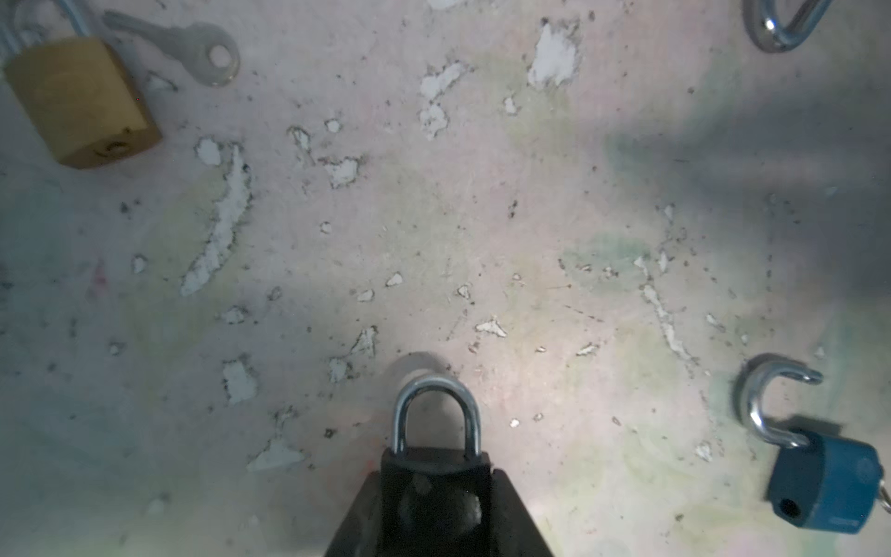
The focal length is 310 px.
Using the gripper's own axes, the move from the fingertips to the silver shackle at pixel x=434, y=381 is 0.1 cm to the right, 2.5 cm up and 1.4 cm forward.
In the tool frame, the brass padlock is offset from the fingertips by 7.9 cm to the left, 9.8 cm up and 2.2 cm forward.
